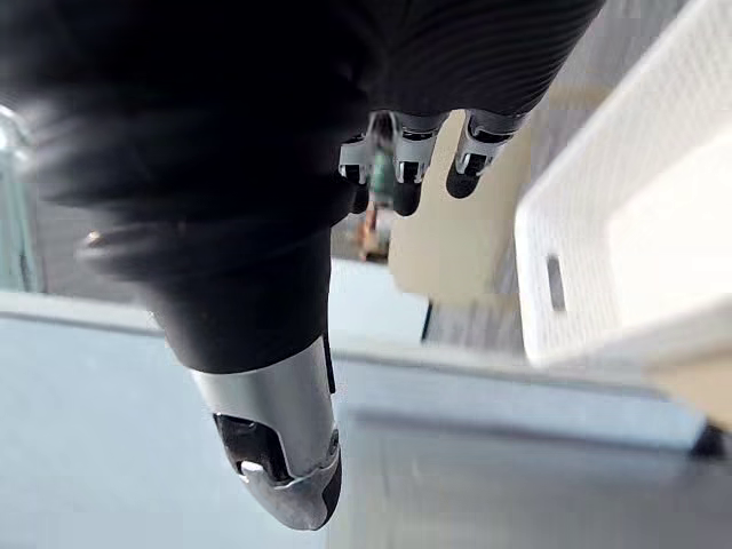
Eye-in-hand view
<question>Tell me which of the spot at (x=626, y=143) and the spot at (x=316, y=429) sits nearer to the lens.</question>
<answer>The spot at (x=316, y=429)</answer>
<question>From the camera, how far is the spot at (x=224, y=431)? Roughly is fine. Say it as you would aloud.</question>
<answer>Seven centimetres</answer>
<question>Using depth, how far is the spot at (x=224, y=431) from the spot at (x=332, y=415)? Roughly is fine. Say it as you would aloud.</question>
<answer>Two centimetres</answer>
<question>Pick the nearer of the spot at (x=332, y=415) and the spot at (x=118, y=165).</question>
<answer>The spot at (x=118, y=165)</answer>
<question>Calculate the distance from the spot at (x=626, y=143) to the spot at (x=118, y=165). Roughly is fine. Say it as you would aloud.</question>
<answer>Forty-seven centimetres</answer>
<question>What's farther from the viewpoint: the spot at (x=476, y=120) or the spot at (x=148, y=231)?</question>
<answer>The spot at (x=476, y=120)</answer>
